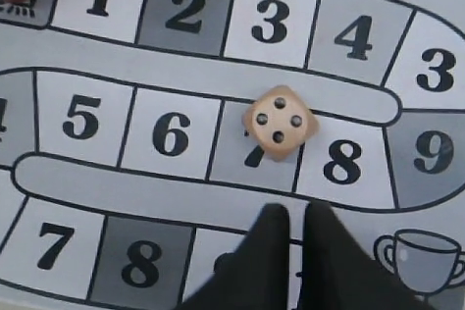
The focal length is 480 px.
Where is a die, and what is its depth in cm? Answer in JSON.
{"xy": [280, 121], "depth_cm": 22.6}
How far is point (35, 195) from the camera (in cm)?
25.4
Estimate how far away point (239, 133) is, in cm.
25.4
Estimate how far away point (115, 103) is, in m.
0.257
